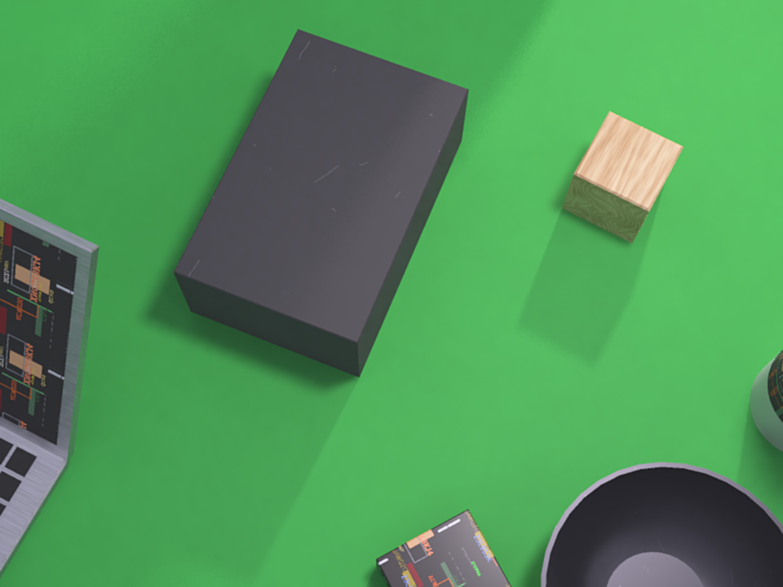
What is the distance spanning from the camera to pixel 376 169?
0.802 m

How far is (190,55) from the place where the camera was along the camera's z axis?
92.4cm

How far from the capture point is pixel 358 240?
30.80 inches

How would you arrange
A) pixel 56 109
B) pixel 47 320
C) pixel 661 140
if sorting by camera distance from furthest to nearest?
pixel 56 109 → pixel 661 140 → pixel 47 320

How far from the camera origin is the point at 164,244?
865 mm

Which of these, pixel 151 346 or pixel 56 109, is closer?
pixel 151 346

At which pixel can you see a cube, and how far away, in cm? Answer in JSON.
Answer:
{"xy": [621, 176], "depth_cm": 82.3}

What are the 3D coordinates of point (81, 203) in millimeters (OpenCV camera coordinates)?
(-235, -68, 876)

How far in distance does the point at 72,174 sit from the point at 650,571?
1.688ft

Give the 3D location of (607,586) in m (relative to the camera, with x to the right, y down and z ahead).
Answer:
(0.145, 0.197, 0.774)

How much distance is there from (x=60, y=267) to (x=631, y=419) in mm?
404

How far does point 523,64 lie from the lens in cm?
92.4

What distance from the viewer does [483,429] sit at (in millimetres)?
816

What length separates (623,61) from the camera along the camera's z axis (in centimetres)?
92.6

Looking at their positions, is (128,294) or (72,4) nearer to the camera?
(128,294)

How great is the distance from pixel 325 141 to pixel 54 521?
0.322 m

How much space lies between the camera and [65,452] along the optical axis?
78.9cm

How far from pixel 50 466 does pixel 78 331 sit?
0.408 feet
